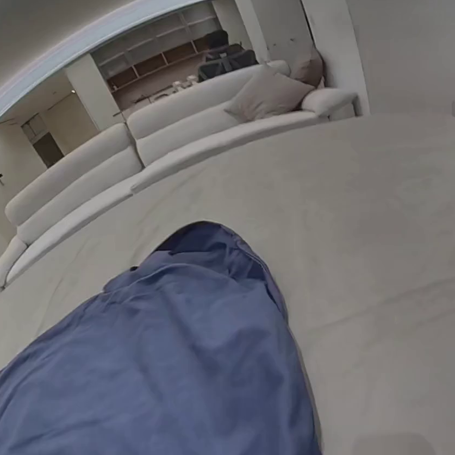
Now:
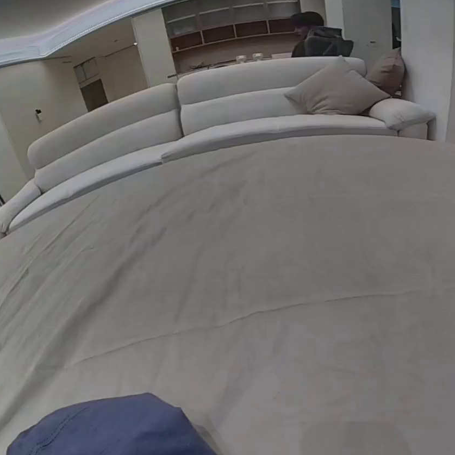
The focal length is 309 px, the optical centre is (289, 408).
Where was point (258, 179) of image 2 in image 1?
[208, 184]
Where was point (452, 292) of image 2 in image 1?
[322, 206]
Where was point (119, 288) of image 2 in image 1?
[134, 263]
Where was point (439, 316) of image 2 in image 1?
[312, 218]
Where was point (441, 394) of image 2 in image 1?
[310, 247]
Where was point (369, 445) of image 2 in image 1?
[272, 274]
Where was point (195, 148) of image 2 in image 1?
[159, 175]
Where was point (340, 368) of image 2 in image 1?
[257, 253]
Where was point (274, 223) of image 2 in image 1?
[220, 206]
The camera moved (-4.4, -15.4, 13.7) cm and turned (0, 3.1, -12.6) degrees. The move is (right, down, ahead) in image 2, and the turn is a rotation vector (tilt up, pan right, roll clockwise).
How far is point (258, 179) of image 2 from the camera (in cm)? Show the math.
Same point in image 1: (208, 184)
Lens distortion: too large to triangulate
Estimated depth ≈ 34.8 cm
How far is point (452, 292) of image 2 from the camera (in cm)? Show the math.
Same point in image 1: (322, 206)
Lens distortion: too large to triangulate
Estimated depth ≈ 20.1 cm
